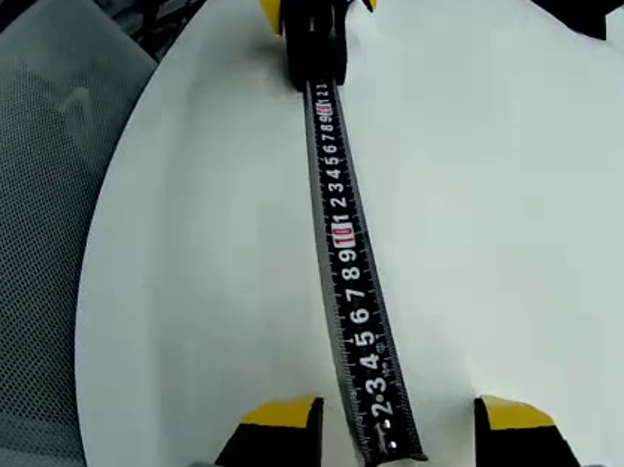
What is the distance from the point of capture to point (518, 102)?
0.638 feet

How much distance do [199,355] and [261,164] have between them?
0.119m

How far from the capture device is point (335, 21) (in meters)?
0.186

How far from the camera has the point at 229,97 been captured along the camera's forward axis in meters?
0.249

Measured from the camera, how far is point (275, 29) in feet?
0.721

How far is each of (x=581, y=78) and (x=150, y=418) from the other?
17.67 inches

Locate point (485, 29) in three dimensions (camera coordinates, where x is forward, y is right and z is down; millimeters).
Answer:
(264, 177, -239)

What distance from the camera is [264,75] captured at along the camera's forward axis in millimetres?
257

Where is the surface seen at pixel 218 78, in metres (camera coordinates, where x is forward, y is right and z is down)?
(0.273, -0.097, -0.147)

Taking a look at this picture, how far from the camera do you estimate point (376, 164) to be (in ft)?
0.598

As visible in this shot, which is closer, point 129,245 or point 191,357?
point 191,357

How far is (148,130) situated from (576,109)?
14.91 inches

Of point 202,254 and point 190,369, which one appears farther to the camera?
point 202,254

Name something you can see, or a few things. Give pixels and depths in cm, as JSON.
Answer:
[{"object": "blade", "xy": [344, 252], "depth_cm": 14.6}, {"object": "table", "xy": [585, 258], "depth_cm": 12.7}]

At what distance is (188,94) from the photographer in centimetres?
27.0

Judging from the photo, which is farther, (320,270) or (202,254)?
(202,254)

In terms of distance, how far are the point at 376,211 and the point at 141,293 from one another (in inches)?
5.86

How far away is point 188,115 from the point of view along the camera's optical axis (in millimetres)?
250
